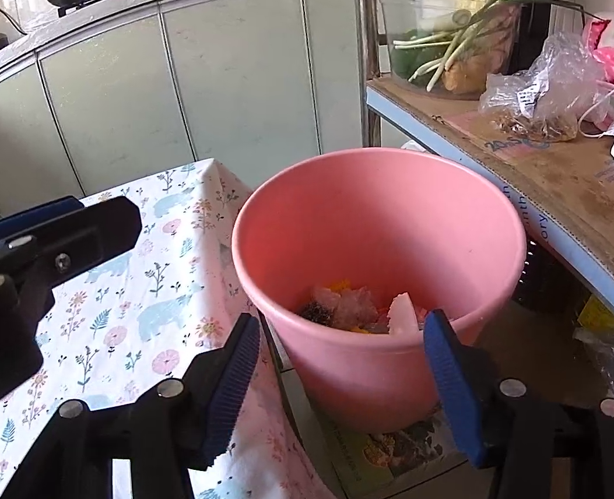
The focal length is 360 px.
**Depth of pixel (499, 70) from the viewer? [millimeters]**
414

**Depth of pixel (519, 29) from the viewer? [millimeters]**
396

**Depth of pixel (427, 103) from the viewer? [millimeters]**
443

